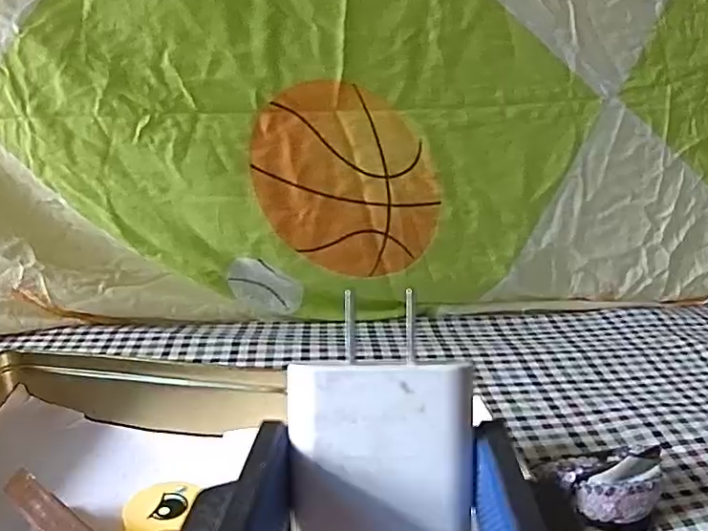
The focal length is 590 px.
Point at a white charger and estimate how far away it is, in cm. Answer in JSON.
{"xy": [379, 467], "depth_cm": 10.9}
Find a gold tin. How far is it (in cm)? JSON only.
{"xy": [91, 376], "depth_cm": 31.1}
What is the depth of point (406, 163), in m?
0.46
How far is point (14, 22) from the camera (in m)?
0.35
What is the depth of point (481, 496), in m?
0.10
